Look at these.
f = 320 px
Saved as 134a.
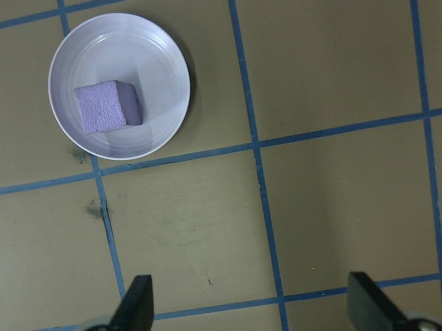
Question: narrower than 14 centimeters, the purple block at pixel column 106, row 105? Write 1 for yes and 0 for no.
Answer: 1

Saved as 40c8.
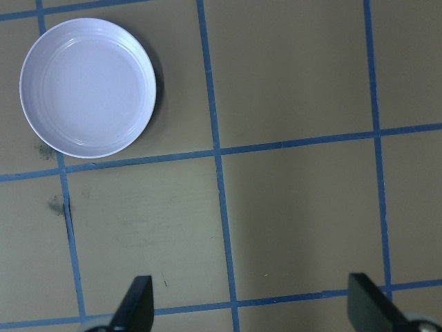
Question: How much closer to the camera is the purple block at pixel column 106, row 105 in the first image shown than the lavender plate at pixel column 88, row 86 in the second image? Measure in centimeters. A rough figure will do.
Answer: 8 centimeters

